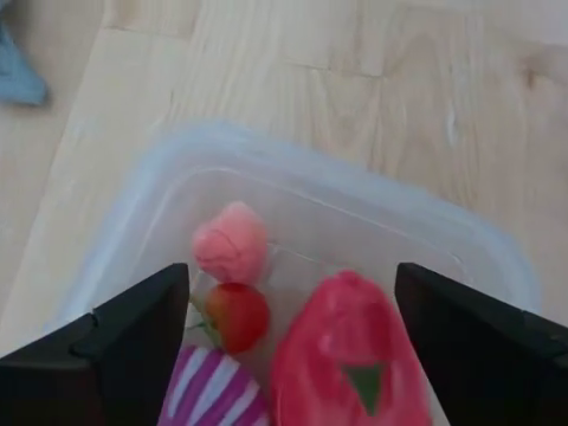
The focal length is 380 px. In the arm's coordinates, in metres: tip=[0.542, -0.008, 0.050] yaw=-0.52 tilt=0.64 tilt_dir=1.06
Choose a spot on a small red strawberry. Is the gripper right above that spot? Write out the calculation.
Small red strawberry: pixel (238, 314)
Where the gripper would land: (287, 297)
Offset right in the picture ≈ -0.017 m
Offset up in the picture ≈ -0.008 m
Picture right, in the arm's axes = (cos(yaw), sin(yaw)) = (cos(-0.52), sin(-0.52)) = (0.868, -0.497)
Picture up, in the arm's axes = (-sin(yaw), cos(yaw)) = (0.497, 0.868)
Move = offset right × picture right + offset up × picture up = -0.017 × (0.868, -0.497) + (-0.008) × (0.497, 0.868) = (-0.019, 0.002) m
New position = tip + move = (0.542, -0.008) + (-0.019, 0.002) = (0.523, -0.006) m
Length of the move = √((-0.019)² + 0.002²) = 0.019 m
Lined up (within 0.02 m)? 0.019 < 0.02, so yes
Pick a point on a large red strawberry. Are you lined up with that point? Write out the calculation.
Large red strawberry: pixel (346, 354)
Where the gripper would land: (287, 297)
Offset right in the picture ≈ 0.017 m
Offset up in the picture ≈ -0.020 m
Picture right, in the arm's axes = (cos(yaw), sin(yaw)) = (cos(-0.52), sin(-0.52)) = (0.868, -0.497)
Picture up, in the arm's axes = (-sin(yaw), cos(yaw)) = (0.497, 0.868)
Move = offset right × picture right + offset up × picture up = 0.017 × (0.868, -0.497) + (-0.020) × (0.497, 0.868) = (0.005, -0.026) m
New position = tip + move = (0.542, -0.008) + (0.005, -0.026) = (0.547, -0.034) m
Length of the move = √(0.005² + (-0.026)²) = 0.026 m
Lined up (within 0.02 m)? 0.026 ≥ 0.02, so no
